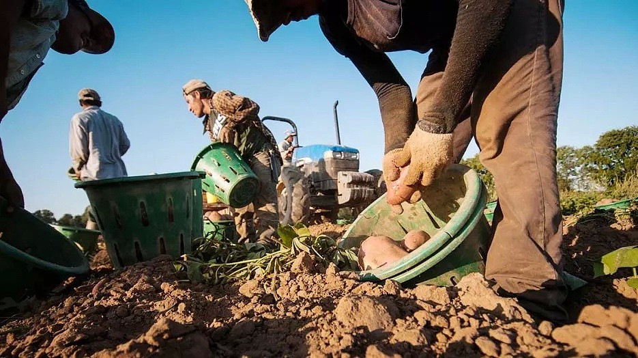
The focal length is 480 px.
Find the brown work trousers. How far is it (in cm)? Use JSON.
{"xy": [261, 207], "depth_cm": 353.3}
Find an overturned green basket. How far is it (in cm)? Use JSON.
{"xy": [442, 227], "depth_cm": 163.3}
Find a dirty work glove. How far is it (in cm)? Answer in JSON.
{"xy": [422, 156], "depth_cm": 142.9}
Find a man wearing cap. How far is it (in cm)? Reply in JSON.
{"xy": [251, 147], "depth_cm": 353.6}
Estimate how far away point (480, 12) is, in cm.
131.8
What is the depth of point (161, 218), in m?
1.972
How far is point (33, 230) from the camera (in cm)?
196.7
